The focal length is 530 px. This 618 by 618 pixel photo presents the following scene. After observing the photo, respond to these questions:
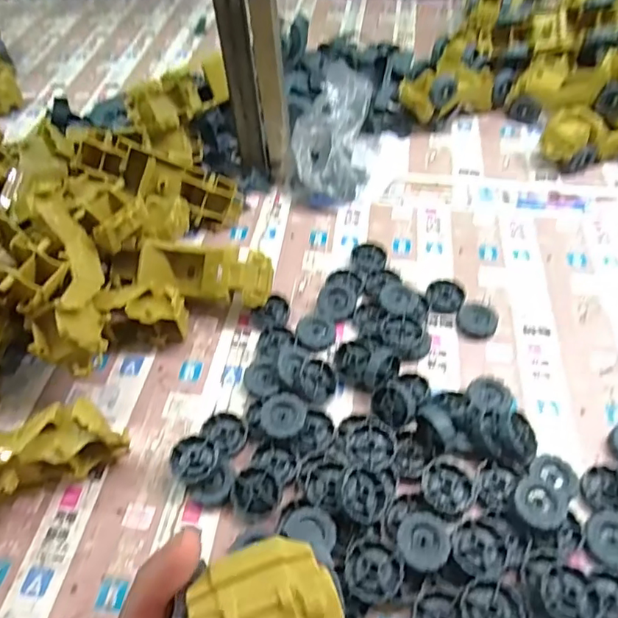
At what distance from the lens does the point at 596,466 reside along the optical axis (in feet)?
1.394

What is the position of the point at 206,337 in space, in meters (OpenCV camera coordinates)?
(-0.101, 0.028, 0.521)

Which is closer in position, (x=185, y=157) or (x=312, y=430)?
(x=312, y=430)

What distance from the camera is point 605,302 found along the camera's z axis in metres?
0.540

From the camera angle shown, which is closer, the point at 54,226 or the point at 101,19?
the point at 54,226

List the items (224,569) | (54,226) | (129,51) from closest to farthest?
(224,569), (54,226), (129,51)

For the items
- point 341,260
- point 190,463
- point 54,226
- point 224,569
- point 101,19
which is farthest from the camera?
point 101,19

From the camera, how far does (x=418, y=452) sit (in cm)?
43.2

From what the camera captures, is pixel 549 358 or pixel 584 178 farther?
pixel 584 178

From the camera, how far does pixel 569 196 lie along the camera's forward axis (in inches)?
25.42

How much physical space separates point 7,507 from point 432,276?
0.448 metres

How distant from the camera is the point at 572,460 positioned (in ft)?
1.410

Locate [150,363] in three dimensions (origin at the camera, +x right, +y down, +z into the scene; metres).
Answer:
(-0.153, 0.052, 0.509)

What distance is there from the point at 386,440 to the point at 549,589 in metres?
0.149

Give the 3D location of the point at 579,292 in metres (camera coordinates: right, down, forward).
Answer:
(0.280, -0.017, 0.548)

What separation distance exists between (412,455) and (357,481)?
0.201 feet

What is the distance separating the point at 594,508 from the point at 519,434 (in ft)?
0.243

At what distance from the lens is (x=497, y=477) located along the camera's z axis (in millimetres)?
418

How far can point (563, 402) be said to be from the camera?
0.470m

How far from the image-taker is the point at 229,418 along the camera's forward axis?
455 millimetres

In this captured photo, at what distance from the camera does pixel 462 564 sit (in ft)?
1.207

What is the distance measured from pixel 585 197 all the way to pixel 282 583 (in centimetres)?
61.4

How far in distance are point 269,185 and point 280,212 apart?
45 millimetres
